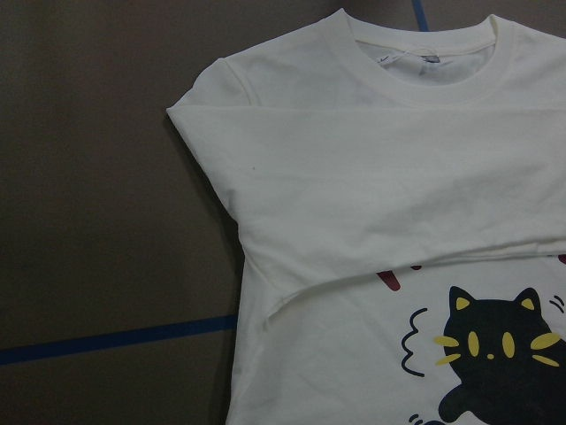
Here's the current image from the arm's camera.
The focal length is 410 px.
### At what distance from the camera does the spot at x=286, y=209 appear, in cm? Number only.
33.3

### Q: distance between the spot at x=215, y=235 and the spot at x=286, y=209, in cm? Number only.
6.0

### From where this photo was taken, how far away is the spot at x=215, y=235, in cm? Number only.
31.9

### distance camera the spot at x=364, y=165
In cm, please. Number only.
35.7

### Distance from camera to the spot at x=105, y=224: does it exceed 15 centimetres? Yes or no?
yes

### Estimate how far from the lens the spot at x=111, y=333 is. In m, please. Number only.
0.289

